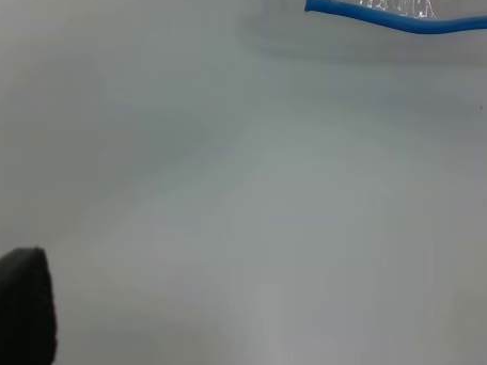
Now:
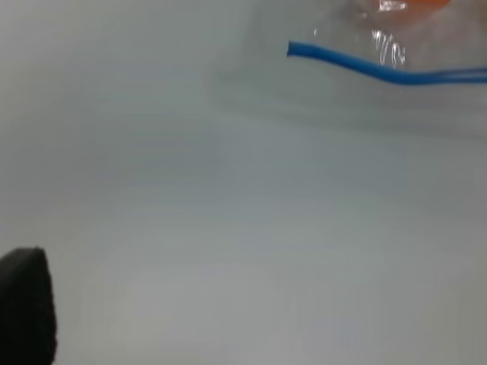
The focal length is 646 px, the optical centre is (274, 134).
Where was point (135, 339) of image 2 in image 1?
[126, 257]
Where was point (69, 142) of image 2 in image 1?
[56, 62]
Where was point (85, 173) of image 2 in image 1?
[73, 93]
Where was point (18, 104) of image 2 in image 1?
[2, 23]
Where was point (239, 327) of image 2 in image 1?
[235, 245]
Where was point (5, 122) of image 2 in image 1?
out of view
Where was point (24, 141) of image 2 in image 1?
[8, 60]
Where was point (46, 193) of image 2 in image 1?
[32, 113]
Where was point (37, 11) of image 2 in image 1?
out of view
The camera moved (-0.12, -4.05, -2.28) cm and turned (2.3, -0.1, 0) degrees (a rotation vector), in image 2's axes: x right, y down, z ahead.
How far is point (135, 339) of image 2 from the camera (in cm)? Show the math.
Match in image 1: (126, 257)
Lens distortion: small
Without the rotation = (126, 257) rotated by (-2.3, 0.1, 0) degrees = (126, 284)
Shift in y = 284 - 339 = -55 px
Pixels from centre = 284 - 134 = 150 px
Depth = (focal length * move down - pixels from centre * move ahead) / shift = (646 * (-4.05) - 150 * (-2.28)) / (-55) = (-2616.3 - (-342)) / (-55) = -2274.3 / (-55) = 41.4 cm
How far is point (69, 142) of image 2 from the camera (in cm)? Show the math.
Match in image 1: (56, 62)
Lens distortion: small
Without the rotation = (56, 62) rotated by (-2.3, 0.1, 0) degrees = (58, 88)
Shift in y = 88 - 142 = -54 px
Pixels from centre = 88 - 134 = -46 px
Depth = (focal length * move down - pixels from centre * move ahead) / shift = (646 * (-4.05) - (-46) * (-2.28)) / (-54) = (-2616.3 - 104.88) / (-54) = -2721.18 / (-54) = 50.4 cm
